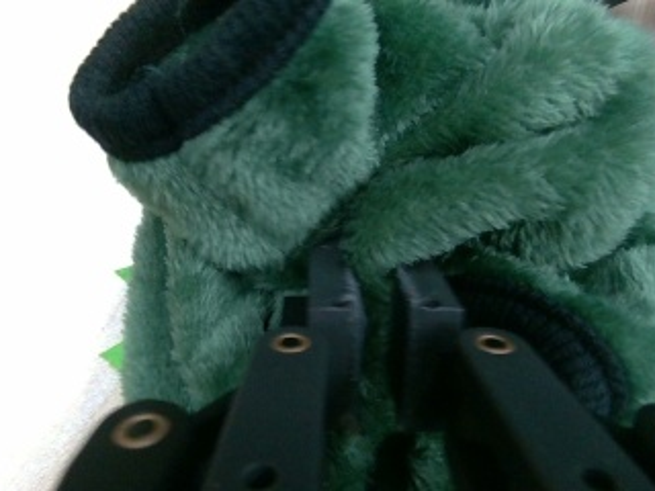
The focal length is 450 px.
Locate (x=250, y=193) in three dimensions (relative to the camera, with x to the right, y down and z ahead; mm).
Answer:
(-14, -9, 78)

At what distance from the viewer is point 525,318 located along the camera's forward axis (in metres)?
0.077

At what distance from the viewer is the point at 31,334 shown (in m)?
0.109

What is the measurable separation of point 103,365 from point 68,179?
5.1cm

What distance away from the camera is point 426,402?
0.254 ft

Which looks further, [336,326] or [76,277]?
[76,277]

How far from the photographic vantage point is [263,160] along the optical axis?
0.270ft

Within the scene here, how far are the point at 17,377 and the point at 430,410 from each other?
0.319 ft

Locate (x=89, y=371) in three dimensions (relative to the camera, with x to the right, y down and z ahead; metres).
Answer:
(-0.060, 0.031, 0.110)

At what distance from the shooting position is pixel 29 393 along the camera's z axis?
4.17 inches

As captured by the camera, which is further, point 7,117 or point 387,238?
point 7,117

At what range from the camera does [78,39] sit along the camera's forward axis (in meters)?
0.130

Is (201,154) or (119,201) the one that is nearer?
(201,154)

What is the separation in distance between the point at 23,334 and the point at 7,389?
1.3cm

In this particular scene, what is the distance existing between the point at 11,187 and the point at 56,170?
12 millimetres

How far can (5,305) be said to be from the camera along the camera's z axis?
4.29 inches

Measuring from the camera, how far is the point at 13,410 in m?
0.104
